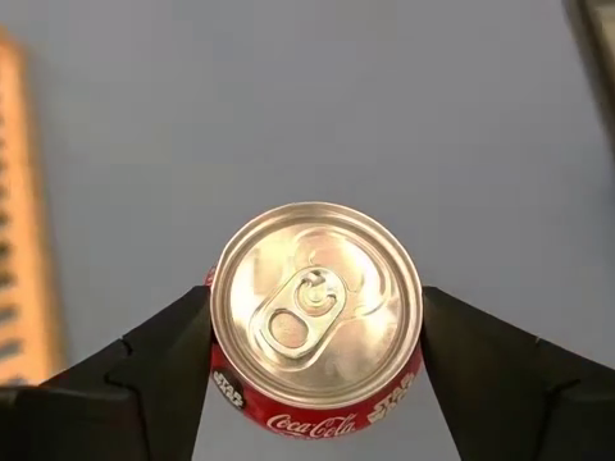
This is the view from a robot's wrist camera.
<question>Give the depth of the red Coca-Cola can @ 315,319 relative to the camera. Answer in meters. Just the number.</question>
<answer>0.10</answer>
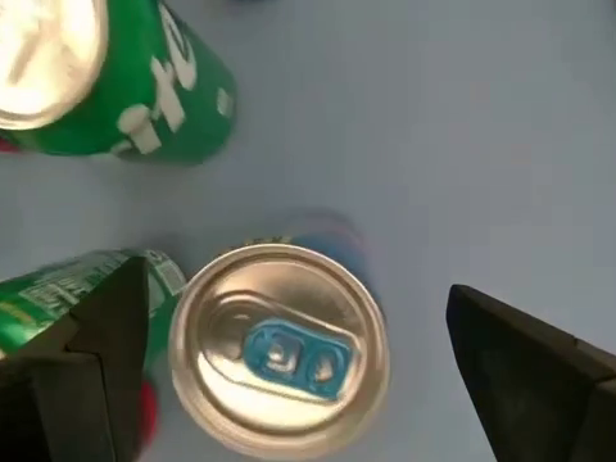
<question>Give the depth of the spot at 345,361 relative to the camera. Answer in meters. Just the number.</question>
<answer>0.09</answer>
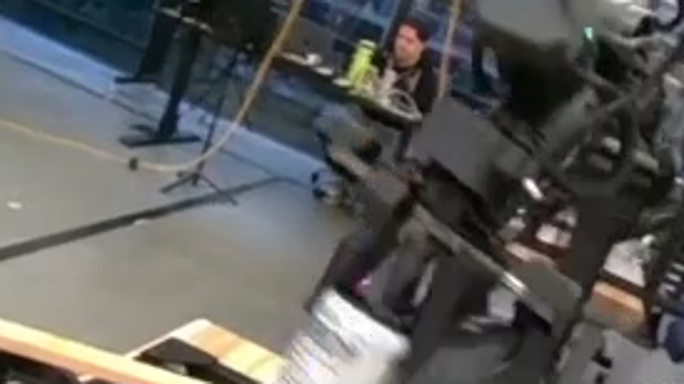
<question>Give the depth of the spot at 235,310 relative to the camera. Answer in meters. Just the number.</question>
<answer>2.74</answer>
